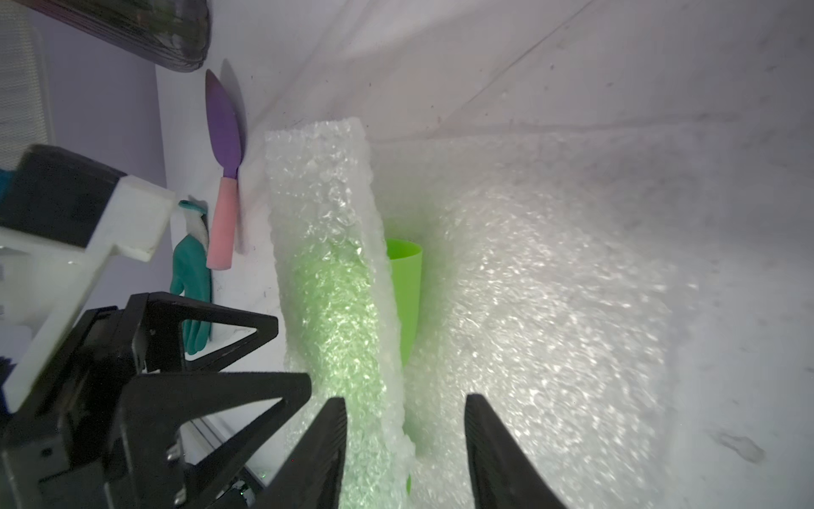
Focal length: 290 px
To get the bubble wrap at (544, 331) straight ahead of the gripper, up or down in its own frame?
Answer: down
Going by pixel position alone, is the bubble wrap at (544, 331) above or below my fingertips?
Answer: above
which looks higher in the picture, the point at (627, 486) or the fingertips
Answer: the fingertips
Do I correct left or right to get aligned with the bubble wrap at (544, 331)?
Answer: right
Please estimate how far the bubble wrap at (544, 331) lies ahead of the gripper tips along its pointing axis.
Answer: approx. 6.6 centimeters
